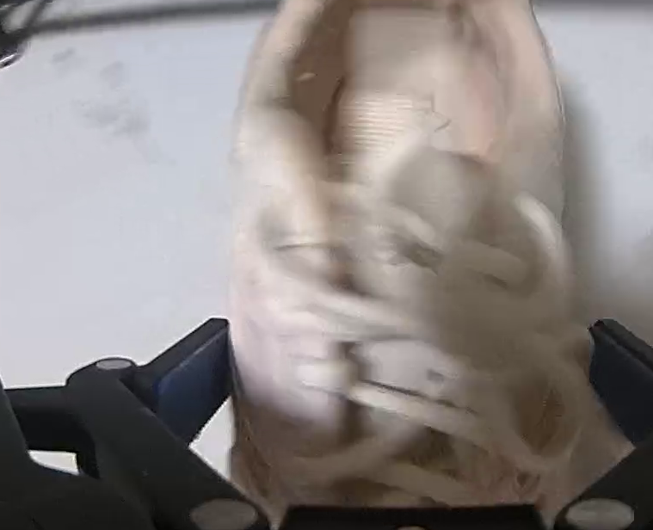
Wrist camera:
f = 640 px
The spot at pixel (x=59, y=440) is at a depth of 0.086m.
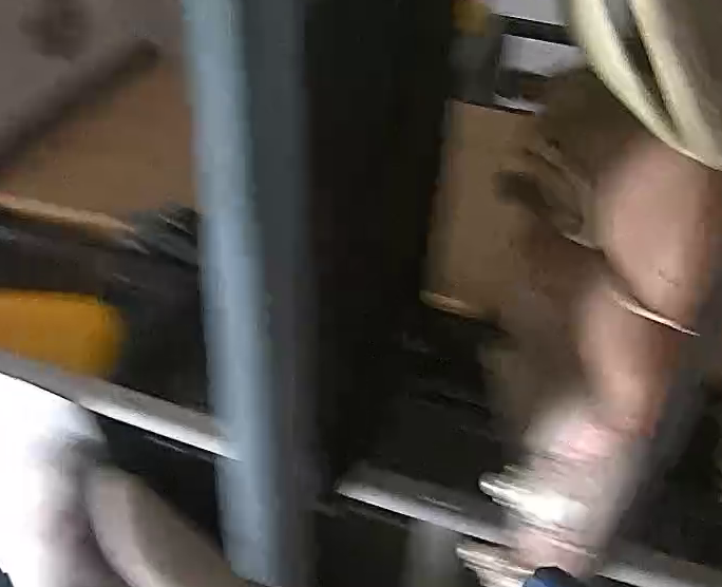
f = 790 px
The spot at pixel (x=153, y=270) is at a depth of 0.847m.
